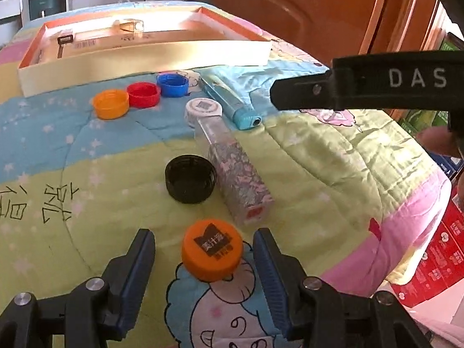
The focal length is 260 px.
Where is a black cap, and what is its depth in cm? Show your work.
Location: (190, 178)
Edges: (165, 179), (216, 179)
Size in pixels = 216 - 165 = 51 px
Real size ~ 3.0 cm
Distance = focal length * real size / size in pixels = 260 * 3.0 / 51 = 15.3 cm
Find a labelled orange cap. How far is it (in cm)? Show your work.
Location: (212, 254)
Edges: (182, 242), (241, 258)
Size in pixels = sqrt((241 - 182)**2 + (258 - 242)**2) = 61 px
Real size ~ 2.8 cm
Distance = focal length * real size / size in pixels = 260 * 2.8 / 61 = 11.9 cm
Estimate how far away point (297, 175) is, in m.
0.173
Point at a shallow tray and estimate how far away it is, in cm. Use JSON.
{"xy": [146, 62], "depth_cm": 24.6}
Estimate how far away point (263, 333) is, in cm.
9.8
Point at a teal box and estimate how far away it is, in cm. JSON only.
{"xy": [229, 99], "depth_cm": 21.6}
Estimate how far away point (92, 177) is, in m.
0.150
